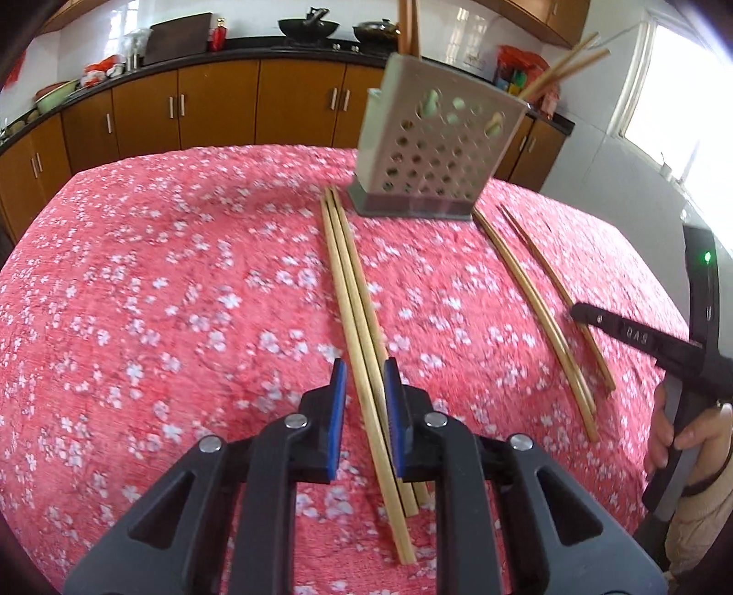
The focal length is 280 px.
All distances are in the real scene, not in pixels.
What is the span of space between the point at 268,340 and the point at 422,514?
12.1 cm

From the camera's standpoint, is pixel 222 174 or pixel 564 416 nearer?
pixel 564 416

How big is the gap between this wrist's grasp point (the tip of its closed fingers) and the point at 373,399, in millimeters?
17

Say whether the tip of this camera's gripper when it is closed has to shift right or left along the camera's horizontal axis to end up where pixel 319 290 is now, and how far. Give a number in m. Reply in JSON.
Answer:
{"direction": "left", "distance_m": 0.029}

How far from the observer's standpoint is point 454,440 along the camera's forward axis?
0.063m

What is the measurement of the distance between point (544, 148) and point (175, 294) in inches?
83.18

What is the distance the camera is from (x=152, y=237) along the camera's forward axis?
176mm

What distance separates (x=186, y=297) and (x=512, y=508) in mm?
187

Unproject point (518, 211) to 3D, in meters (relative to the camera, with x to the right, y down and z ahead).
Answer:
(0.221, -0.125, 0.348)

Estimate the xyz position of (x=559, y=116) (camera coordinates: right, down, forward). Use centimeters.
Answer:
(138.9, -130.8, 132.5)

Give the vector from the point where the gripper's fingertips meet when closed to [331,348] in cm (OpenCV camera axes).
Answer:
(-1.8, -0.8, 2.2)

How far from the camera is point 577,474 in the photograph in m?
0.118

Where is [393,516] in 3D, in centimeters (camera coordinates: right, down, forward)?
(1.3, 9.6, 9.6)

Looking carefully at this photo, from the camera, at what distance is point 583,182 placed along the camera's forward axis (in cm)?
133.8

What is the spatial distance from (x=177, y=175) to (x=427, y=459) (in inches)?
13.31

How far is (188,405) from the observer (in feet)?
0.366

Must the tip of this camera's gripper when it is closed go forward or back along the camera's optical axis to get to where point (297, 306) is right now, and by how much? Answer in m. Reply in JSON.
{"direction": "forward", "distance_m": 0.036}

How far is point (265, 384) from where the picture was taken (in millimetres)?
130

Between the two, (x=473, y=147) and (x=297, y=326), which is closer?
(x=297, y=326)

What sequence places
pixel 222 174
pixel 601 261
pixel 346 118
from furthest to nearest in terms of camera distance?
pixel 346 118 > pixel 601 261 > pixel 222 174

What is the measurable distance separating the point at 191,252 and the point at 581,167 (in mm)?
2132

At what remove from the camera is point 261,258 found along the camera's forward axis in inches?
7.30

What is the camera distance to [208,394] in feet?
0.389

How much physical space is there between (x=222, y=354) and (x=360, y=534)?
0.113 metres

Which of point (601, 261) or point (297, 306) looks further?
point (601, 261)

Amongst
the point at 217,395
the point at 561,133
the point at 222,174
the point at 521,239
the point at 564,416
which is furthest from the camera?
the point at 561,133

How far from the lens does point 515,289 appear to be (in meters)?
0.224
